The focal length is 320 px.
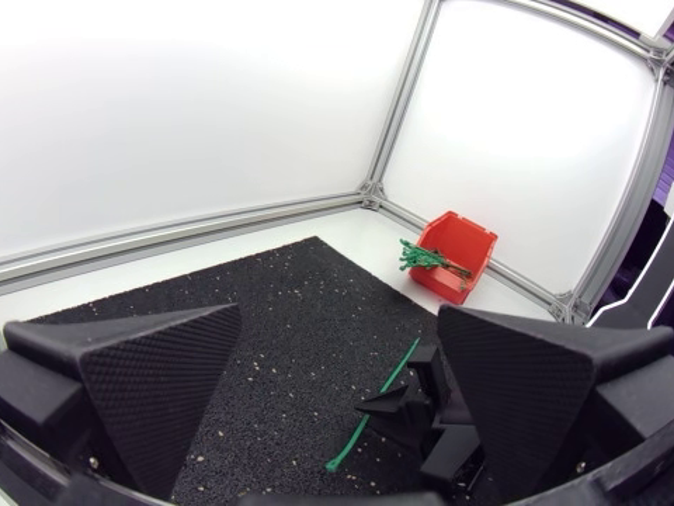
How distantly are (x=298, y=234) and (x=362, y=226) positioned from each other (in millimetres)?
209

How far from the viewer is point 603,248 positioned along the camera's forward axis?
600 mm

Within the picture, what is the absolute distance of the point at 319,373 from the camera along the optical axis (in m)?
0.37

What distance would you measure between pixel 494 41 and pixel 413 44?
24.5 cm

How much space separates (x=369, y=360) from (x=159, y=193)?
0.43 metres

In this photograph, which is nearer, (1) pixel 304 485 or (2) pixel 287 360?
(1) pixel 304 485

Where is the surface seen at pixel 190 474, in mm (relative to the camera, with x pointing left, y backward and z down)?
(129, -211, 200)

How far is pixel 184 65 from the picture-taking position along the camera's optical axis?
38.1 centimetres

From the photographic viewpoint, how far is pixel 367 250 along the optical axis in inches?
28.45

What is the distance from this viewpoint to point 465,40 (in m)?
0.70

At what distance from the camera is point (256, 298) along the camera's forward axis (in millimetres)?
453

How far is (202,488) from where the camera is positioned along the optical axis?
0.20m

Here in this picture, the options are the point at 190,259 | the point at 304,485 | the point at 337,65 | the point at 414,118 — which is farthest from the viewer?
the point at 414,118

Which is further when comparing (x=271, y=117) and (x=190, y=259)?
(x=271, y=117)

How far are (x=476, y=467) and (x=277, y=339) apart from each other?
28.4 centimetres

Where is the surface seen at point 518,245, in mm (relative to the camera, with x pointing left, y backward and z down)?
(-497, -773, -14)

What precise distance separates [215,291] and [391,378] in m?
0.27

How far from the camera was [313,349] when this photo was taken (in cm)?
40.4

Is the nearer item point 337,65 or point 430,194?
point 337,65

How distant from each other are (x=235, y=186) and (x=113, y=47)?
364 mm

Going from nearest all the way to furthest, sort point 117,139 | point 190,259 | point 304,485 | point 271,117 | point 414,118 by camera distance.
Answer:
point 304,485 → point 117,139 → point 190,259 → point 271,117 → point 414,118

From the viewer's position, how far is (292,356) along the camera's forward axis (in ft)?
1.25

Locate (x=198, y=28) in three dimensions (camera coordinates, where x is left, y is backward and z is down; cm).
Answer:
(21.1, -35.9, -33.2)
